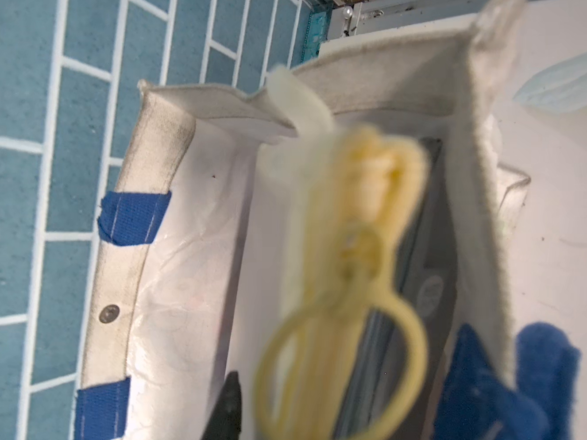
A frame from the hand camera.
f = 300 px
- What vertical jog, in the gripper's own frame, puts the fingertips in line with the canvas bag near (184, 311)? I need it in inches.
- 3.7 inches down
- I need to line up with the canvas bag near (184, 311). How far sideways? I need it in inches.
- 2.2 inches to the left
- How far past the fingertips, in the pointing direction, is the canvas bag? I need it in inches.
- 4.9 inches
